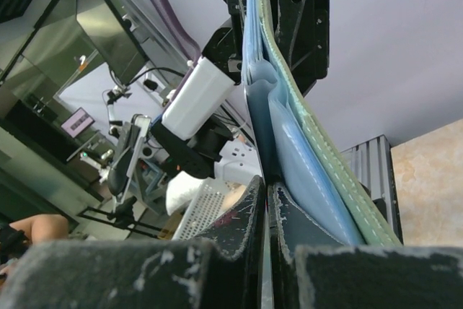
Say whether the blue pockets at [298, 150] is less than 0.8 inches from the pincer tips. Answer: No
